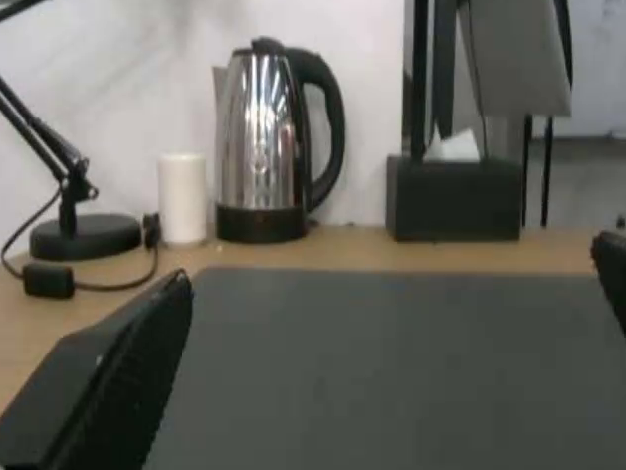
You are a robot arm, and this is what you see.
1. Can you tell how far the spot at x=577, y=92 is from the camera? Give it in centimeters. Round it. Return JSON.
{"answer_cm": 249}
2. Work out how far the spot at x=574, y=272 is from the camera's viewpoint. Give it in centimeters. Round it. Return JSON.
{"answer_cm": 59}
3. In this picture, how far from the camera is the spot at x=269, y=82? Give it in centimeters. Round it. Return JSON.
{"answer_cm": 71}
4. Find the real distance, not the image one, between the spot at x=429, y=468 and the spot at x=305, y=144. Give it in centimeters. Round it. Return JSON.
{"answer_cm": 56}
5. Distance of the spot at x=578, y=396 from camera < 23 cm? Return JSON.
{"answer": false}
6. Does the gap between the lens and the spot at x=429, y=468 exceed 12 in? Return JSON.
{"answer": false}
